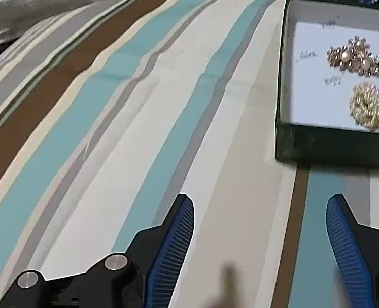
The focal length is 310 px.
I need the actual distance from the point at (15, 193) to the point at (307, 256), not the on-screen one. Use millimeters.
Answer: About 203 millimeters.
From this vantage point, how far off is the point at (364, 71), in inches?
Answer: About 9.5 inches.
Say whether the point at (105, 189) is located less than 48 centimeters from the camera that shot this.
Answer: Yep.
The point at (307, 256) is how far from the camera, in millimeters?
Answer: 154 millimeters from the camera.
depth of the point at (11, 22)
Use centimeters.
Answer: It's 43.0 centimeters away.
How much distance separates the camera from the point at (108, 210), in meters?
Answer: Looks like 0.191 meters.
